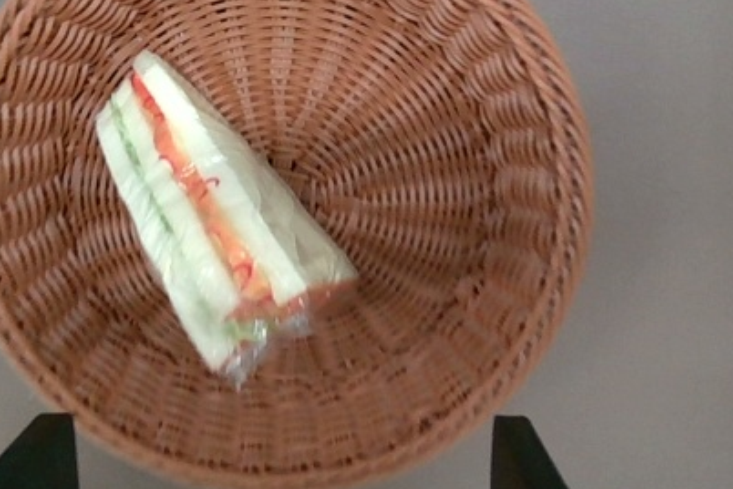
How far left or right should I steer the arm to line up with the round reddish-brown basket at x=484, y=117, in cm? Answer: Maybe 8.4 cm right.
How far must the fingertips go to be at the sandwich at x=214, y=212, in cm? Answer: Approximately 12.8 cm.
Tell me whether the hand should shift up or down, as the wrist camera sees it, to point at the round reddish-brown basket at x=484, y=117. Answer: Up.
